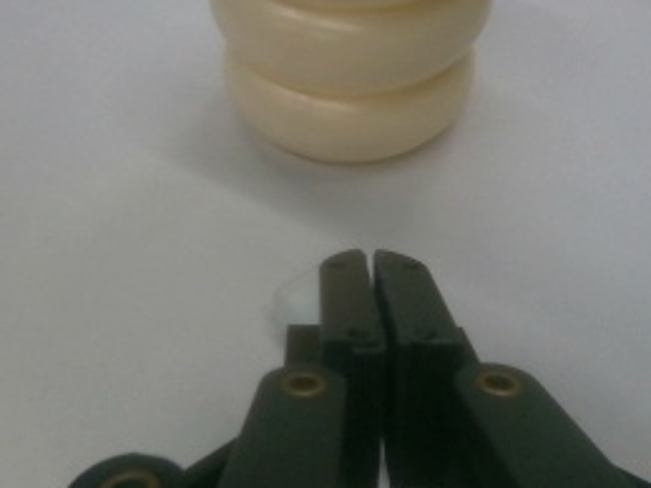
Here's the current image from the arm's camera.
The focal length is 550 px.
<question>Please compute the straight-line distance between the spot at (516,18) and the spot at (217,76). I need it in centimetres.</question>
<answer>Around 15.3 centimetres.</answer>
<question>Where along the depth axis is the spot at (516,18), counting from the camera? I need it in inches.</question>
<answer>Roughly 11.0 inches.</answer>
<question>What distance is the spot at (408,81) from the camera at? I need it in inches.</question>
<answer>7.3 inches.</answer>
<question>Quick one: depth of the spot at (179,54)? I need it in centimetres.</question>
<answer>I'd estimate 26.1 centimetres.</answer>
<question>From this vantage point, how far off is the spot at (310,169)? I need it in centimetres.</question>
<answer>The spot at (310,169) sits about 21.7 centimetres away.</answer>
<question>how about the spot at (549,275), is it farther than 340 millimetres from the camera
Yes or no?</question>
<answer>No.</answer>
